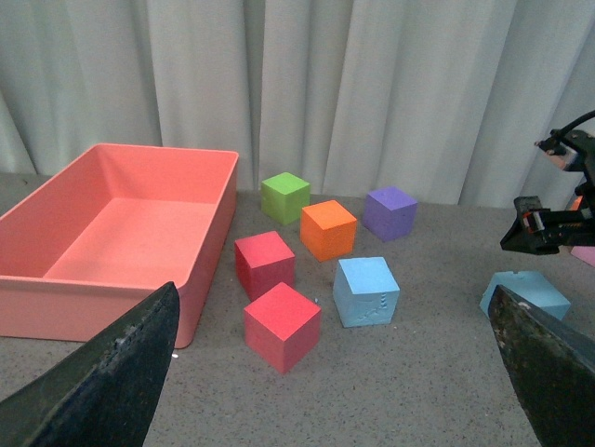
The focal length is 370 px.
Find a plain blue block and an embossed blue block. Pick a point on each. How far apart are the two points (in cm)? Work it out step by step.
Plain blue block: pixel (530, 284), depth ≈ 43.0 cm
Embossed blue block: pixel (366, 289), depth ≈ 42.5 cm
Gap in the image plane ≈ 19.3 cm
Depth gap = 43.0 - 42.5 = 0.5 cm
Total distance = √(gap in the image plane² + depth gap²) = √(19.3² + 0.5²) = 19.3 cm
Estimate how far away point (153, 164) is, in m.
0.630
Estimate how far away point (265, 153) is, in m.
0.671
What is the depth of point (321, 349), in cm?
42.0
